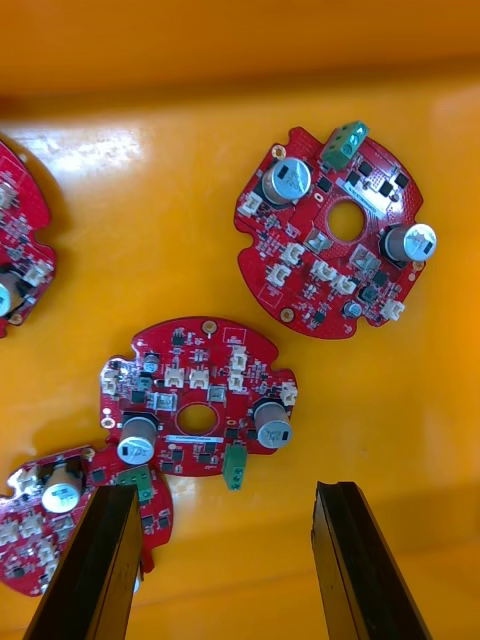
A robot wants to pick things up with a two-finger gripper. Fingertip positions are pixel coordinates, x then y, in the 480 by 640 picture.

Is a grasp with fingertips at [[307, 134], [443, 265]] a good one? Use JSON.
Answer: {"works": true}

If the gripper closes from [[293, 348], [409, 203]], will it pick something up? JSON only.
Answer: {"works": true}

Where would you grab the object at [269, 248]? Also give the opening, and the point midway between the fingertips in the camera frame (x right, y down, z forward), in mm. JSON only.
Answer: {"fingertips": [[331, 117], [432, 281]], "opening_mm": 90, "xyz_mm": [70, -47, 176]}

